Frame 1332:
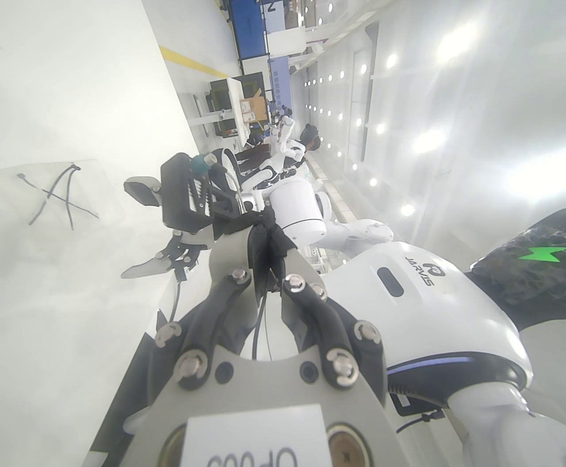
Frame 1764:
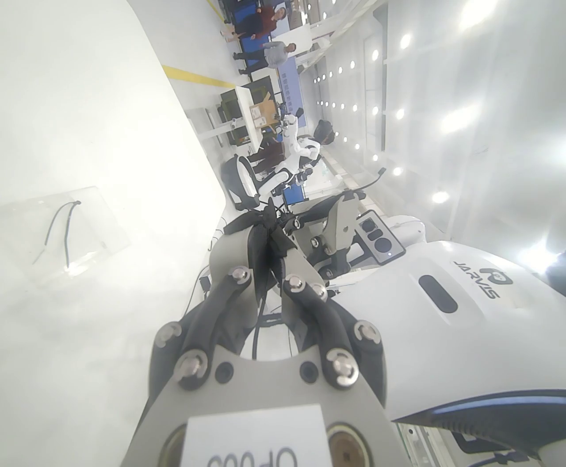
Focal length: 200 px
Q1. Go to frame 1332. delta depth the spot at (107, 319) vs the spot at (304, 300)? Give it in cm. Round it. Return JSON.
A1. {"answer_cm": 22}

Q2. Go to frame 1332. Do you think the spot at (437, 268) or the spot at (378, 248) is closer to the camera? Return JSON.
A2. {"answer": "spot at (437, 268)"}

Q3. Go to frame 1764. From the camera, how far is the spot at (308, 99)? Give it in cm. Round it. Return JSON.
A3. {"answer_cm": 612}

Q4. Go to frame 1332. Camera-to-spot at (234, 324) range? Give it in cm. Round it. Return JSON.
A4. {"answer_cm": 9}

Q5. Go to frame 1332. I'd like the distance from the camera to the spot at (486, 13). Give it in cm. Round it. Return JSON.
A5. {"answer_cm": 286}

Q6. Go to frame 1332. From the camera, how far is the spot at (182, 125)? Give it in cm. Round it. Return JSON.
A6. {"answer_cm": 66}

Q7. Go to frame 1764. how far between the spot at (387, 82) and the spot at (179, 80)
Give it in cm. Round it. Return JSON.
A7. {"answer_cm": 497}

